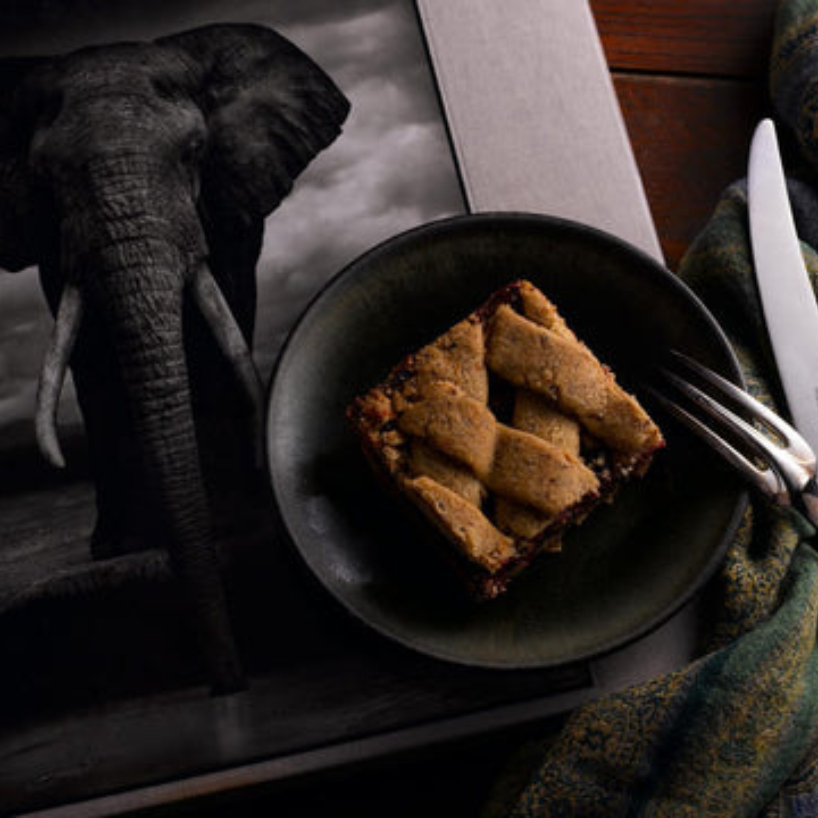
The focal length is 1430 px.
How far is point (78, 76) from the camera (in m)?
0.471
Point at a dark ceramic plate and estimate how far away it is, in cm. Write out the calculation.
Pixel: (396, 541)
Edge pixels: (346, 269), (650, 628)
Apparent size = sqrt((650 - 346)**2 + (628 - 269)**2) = 470 px
Physical size ~ 14.8 cm
Distance from the camera = focal length * physical size / apparent size = 1430 * 14.8 / 470 = 45.0 cm
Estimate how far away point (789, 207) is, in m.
0.486
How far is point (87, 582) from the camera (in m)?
0.449
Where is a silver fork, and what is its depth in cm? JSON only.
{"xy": [800, 494], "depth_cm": 45.3}
